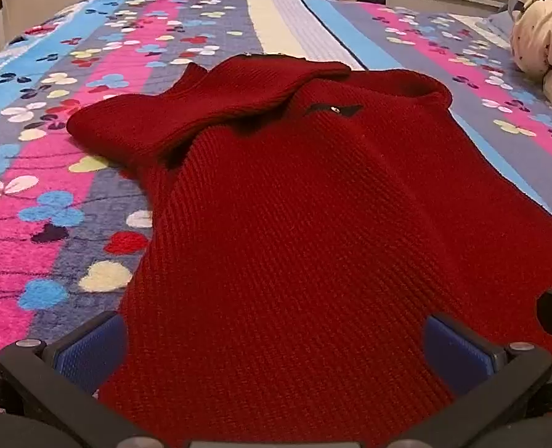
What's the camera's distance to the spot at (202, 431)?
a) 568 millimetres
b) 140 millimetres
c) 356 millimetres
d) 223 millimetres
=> d
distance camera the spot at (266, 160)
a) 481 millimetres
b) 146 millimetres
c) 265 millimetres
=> a
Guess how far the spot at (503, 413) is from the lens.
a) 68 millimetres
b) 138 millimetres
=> a
